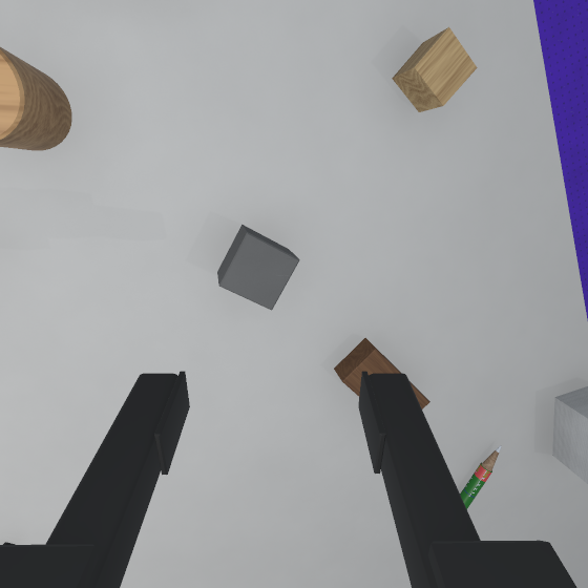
Range to the block at column 256, row 268 (centimetres)? Leave out the unit.
23.4

Which one is deeper in the image, the marker at column 479, row 479 or the cube at column 435, row 71?
marker

How far are the cube at column 435, row 71 and the surface at column 45, row 80 from each other (centimetres)? Leave out the unit.
21.1

how far is it the cylinder at column 30, row 106 to the block at column 256, row 268
Use centimetres. Leave out the unit.
13.1

How far do you reckon the marker at column 479, row 479 is from the surface at column 149, row 320 (centimetres)? Leave out the unit.
33.3

Which is farther away in this picture, the surface at column 524, row 154 or the cylinder at column 30, row 106?
surface at column 524, row 154

How far back is the surface at column 201, row 331 relative to the surface at column 62, row 146, as seen by the camera (centimetres)? Leave out the unit.
5.1

how far away is the surface at column 149, row 320 from the camera in this shot
Use centimetres. Leave out the unit.
26.6

